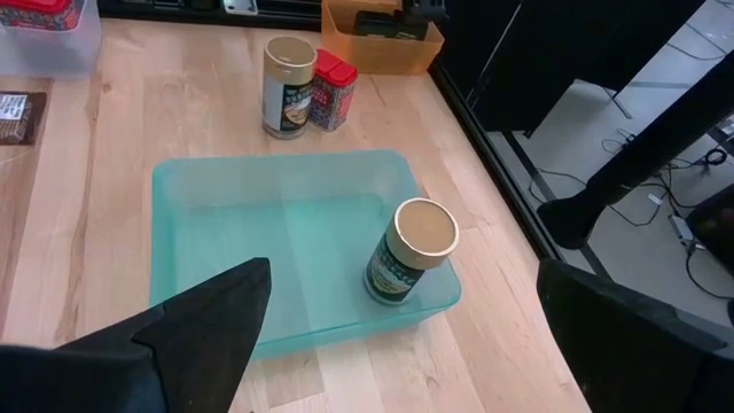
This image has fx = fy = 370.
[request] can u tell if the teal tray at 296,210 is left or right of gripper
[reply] Left.
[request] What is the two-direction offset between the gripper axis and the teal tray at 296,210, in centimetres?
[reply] Left by 9.4 cm, down by 9.5 cm.
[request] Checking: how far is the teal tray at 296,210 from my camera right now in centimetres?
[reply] Approximately 42.2 cm.
